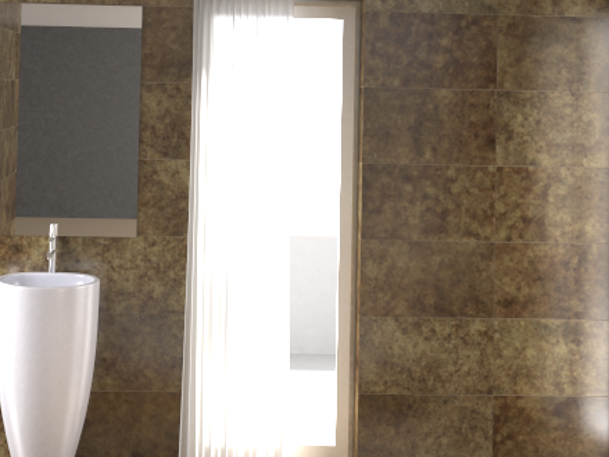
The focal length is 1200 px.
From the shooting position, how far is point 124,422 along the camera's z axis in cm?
571

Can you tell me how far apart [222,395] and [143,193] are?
0.99 metres

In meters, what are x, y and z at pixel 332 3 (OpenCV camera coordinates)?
(0.14, -1.08, 5.71)

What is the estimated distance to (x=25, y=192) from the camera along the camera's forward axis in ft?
18.1

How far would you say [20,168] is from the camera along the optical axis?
5506 millimetres

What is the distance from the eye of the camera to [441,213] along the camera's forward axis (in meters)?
5.77

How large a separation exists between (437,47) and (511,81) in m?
0.38

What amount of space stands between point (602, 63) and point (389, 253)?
1364 millimetres

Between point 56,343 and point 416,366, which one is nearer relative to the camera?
point 56,343

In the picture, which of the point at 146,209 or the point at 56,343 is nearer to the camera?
the point at 56,343

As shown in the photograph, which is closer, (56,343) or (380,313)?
(56,343)

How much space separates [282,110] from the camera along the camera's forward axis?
18.3 ft

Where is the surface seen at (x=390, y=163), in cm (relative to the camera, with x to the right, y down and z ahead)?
(40, -31, 572)

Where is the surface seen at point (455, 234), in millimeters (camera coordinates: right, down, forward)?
(707, 13, 5789)

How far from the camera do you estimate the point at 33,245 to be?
18.3 feet

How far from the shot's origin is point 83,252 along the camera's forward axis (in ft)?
18.4

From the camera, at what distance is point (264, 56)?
556 centimetres

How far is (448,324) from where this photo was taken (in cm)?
584

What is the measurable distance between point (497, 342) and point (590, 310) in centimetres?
47

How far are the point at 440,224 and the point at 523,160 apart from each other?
1.64 feet

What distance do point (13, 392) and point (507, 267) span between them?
234 centimetres
